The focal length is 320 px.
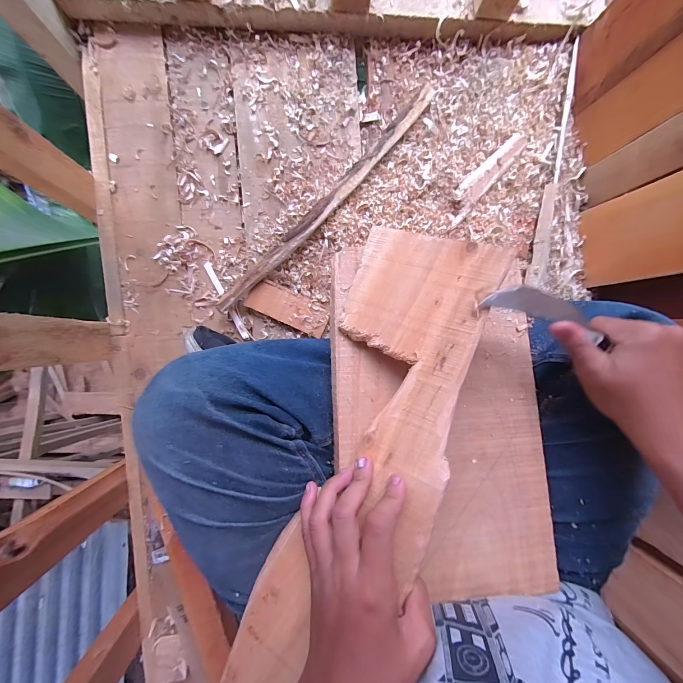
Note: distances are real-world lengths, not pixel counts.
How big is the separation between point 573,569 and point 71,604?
1658 millimetres

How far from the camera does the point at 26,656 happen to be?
1.16 m

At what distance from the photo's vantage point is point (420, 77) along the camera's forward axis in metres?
0.48

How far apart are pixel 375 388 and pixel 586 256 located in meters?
0.42

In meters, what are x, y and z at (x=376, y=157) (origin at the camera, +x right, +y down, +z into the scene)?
(0.050, -0.263, 0.455)

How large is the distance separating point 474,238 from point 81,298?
0.97 metres

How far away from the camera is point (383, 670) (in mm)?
197

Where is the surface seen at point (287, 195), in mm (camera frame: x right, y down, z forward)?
(-77, -211, 458)

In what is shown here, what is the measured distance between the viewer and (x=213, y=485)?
9.73 inches

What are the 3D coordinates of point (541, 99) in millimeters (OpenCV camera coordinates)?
(306, -370, 486)

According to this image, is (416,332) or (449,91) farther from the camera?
(449,91)

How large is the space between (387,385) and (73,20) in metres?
0.60

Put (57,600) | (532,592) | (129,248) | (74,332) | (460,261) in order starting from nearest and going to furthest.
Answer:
1. (460,261)
2. (532,592)
3. (74,332)
4. (129,248)
5. (57,600)

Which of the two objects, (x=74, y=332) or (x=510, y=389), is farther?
(x=74, y=332)

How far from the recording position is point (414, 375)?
256mm

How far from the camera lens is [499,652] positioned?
0.21m

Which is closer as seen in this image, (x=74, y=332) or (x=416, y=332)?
(x=416, y=332)

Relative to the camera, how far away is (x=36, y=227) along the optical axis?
2.344ft

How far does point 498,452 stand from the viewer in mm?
303

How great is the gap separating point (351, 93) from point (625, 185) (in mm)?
396

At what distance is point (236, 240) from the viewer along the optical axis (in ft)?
1.49

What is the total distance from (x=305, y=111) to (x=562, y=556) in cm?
62.8

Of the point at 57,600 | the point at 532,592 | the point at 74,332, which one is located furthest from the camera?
the point at 57,600
